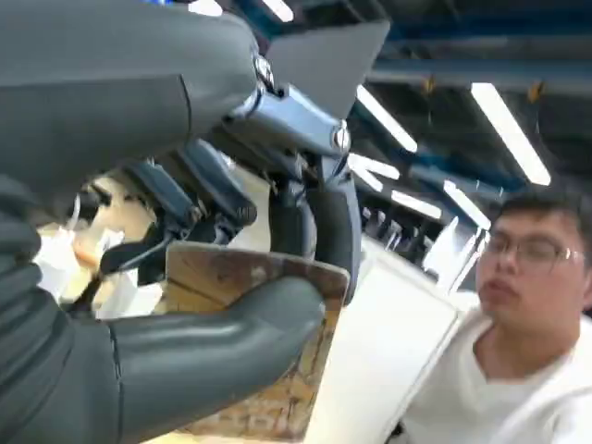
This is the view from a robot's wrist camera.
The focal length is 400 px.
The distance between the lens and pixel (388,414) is 53.4cm.
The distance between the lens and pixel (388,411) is 53.2cm.
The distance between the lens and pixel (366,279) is 44.3cm.
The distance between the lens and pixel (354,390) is 48.9cm.
